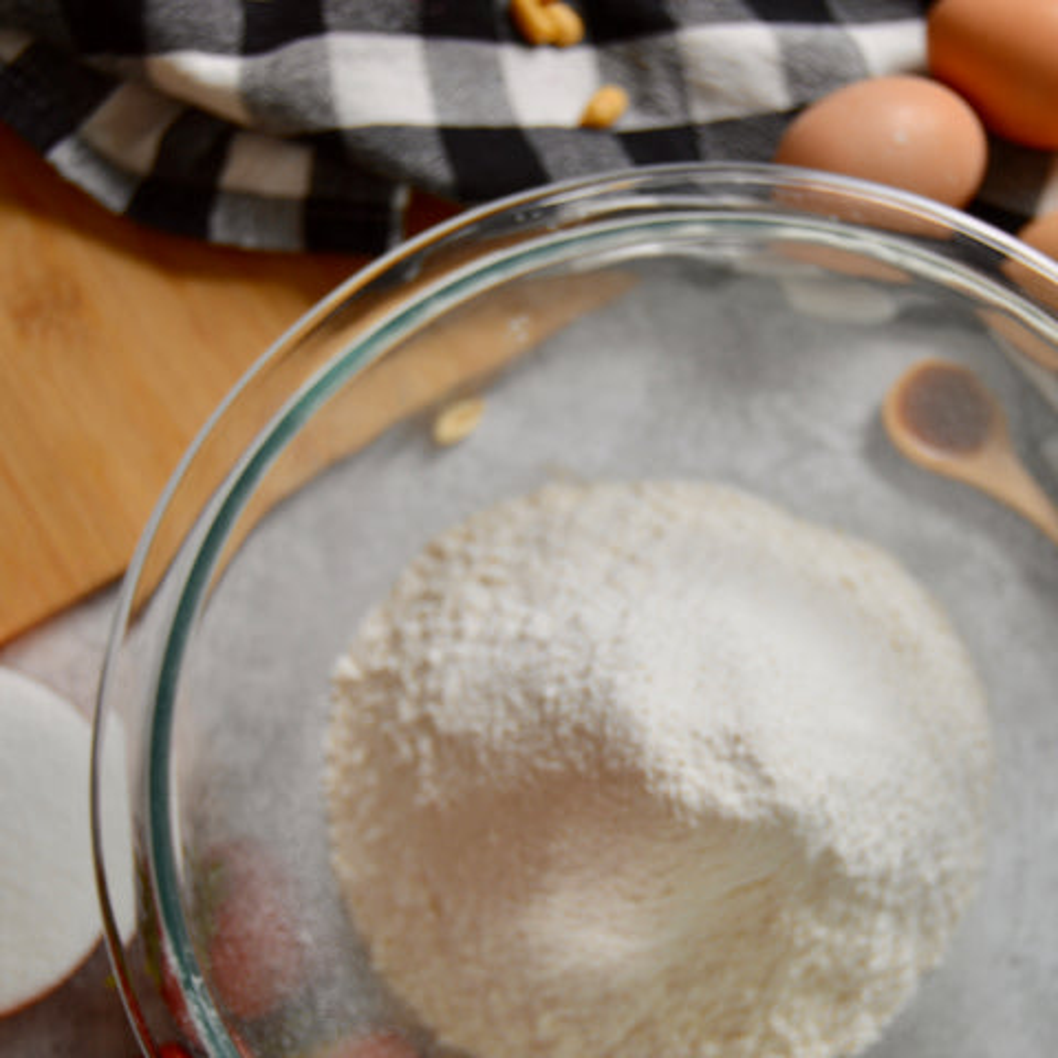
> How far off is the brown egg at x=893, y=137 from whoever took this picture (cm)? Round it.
About 48 cm.
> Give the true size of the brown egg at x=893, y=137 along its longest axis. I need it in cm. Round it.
5 cm, roughly.
